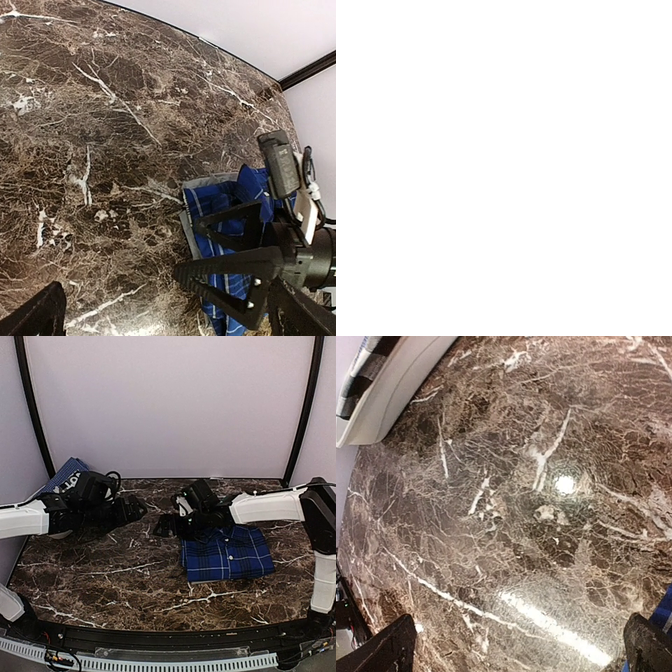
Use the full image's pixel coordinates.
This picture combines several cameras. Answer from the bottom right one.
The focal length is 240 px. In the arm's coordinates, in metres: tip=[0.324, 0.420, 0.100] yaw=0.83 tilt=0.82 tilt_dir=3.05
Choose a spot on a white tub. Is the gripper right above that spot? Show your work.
White tub: at (391, 389)
Going straight down, the gripper lands at: (582, 598)
Error right in the picture ≈ -0.228 m
Error up in the picture ≈ 0.246 m
Picture right, in the arm's axes = (cos(yaw), sin(yaw)) = (cos(0.83), sin(0.83)) = (0.675, 0.738)
Picture up, in the arm's axes = (-sin(yaw), cos(yaw)) = (-0.738, 0.675)
Move = error right · picture right + error up · picture up = -0.228 · (0.675, 0.738) + 0.246 · (-0.738, 0.675) = (-0.335, -0.002) m
New position = tip + move = (0.324, 0.420) + (-0.335, -0.002) = (-0.011, 0.418) m
Distance to move = √((-0.335)² + (-0.002)²) = 0.335 m
Lined up (within 0.02 m)? 0.335 ≥ 0.02, so no
